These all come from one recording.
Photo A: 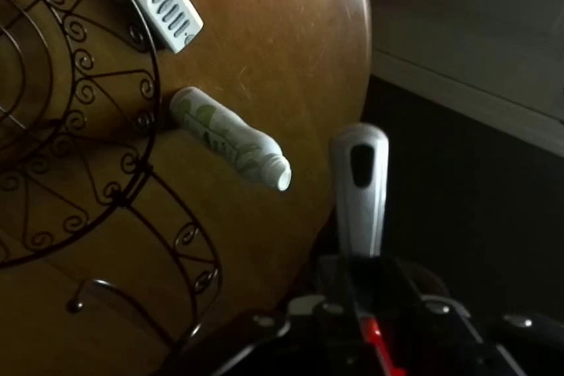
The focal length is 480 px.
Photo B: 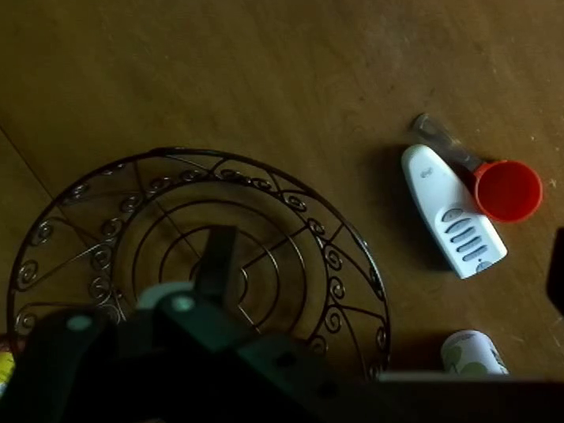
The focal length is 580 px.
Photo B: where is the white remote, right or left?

Right

